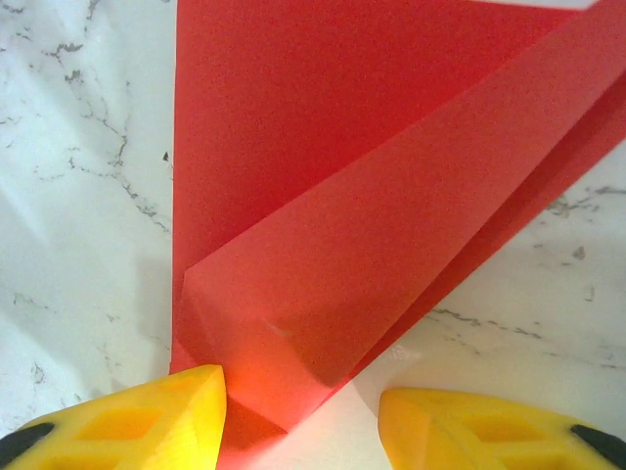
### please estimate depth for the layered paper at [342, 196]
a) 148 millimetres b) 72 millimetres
b

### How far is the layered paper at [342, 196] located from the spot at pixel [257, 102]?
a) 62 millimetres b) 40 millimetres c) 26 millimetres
c

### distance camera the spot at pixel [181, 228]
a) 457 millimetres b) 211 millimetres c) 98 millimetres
c

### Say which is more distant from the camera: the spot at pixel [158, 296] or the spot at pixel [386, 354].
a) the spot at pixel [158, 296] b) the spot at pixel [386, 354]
a

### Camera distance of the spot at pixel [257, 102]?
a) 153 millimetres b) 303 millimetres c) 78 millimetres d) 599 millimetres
c

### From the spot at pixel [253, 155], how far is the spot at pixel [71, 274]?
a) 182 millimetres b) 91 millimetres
b

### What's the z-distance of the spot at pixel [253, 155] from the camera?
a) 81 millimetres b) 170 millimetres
a

